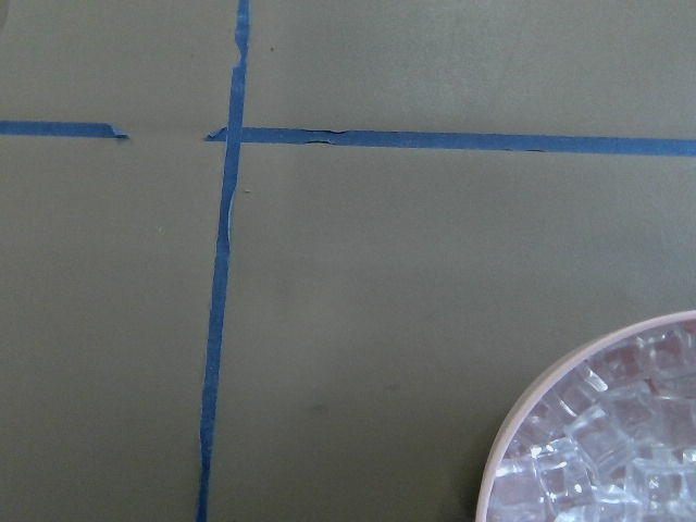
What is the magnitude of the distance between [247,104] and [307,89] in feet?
0.135

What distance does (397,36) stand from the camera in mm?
325

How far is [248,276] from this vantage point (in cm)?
32.6

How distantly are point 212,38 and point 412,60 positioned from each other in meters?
0.136

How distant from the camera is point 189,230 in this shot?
13.07 inches

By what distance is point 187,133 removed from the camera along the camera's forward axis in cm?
33.6

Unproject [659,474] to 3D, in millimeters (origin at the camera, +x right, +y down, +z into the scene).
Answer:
(146, 101, 235)

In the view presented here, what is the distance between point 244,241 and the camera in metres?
0.328

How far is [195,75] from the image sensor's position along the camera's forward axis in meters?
0.339

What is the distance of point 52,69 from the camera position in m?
0.351

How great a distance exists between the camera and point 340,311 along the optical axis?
318 mm

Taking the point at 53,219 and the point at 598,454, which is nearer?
the point at 598,454

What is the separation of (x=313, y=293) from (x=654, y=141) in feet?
0.746

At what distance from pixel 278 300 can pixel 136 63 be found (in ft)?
0.626

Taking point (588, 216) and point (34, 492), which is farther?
point (34, 492)

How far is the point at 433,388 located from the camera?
309 millimetres

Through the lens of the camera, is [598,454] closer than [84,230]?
Yes

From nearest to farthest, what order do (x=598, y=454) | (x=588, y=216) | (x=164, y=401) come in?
(x=598, y=454) → (x=588, y=216) → (x=164, y=401)

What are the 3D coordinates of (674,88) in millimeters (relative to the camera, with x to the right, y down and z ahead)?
(197, -104, 304)

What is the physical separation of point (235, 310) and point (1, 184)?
0.191 metres

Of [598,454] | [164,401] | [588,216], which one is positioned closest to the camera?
[598,454]

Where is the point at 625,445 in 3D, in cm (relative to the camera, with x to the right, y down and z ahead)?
(13.2, 8.9, 24.0)

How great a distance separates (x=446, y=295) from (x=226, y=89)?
0.198m
